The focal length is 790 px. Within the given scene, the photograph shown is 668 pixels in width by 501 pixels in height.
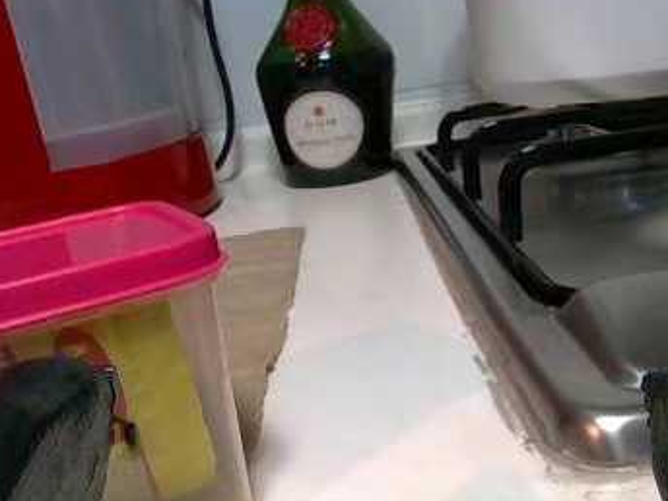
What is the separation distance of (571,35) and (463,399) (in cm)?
27.4

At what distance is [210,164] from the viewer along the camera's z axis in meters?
0.552

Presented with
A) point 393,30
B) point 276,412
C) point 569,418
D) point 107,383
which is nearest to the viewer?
point 107,383

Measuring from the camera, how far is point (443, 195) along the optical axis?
436mm

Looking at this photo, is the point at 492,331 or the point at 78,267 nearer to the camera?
the point at 78,267

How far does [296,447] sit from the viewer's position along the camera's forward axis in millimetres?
202

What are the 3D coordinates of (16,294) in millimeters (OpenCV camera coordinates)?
(-56, 8, 137)

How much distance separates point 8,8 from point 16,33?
1.3 centimetres

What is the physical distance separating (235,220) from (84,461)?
0.421m

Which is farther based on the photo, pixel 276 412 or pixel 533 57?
pixel 533 57

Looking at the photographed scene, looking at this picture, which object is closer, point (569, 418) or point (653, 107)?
point (569, 418)

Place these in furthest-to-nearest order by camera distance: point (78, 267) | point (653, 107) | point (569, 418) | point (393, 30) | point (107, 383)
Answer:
point (393, 30) > point (653, 107) > point (569, 418) > point (78, 267) > point (107, 383)

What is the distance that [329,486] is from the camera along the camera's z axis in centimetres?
18.1

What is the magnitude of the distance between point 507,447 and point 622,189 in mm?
212

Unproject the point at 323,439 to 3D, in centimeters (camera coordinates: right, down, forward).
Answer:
(-0.3, 5.0, 20.4)

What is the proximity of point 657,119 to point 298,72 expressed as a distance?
0.234 metres

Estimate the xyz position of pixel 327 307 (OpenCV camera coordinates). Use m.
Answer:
(-0.003, 0.023, 0.310)

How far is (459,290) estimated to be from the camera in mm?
306

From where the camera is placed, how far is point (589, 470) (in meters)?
0.170

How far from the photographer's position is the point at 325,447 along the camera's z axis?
20.0 centimetres

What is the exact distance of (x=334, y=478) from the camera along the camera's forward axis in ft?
0.605

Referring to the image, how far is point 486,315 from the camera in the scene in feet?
0.862

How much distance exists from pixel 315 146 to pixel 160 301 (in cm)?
41.5
